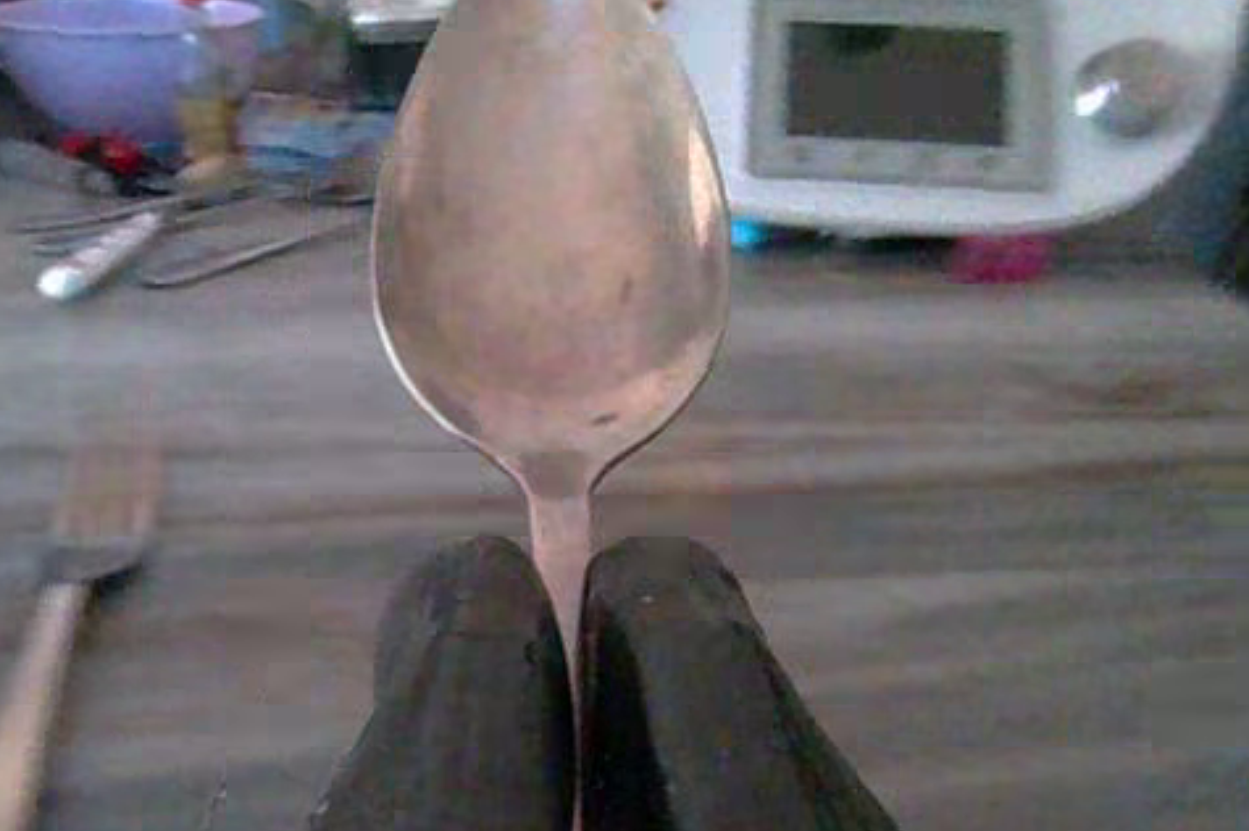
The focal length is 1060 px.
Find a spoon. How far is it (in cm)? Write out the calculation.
Pixel: (550, 219)
Endpoints: (377, 310), (727, 310)
Span in pixels = 727 − 377 = 350 px
Real span ≈ 4.3 cm
Depth = focal length × real span / span in pixels = 1060 × 4.3 / 350 = 13.0 cm
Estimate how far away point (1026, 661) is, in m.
0.222
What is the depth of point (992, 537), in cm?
26.3
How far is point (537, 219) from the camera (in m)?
0.123
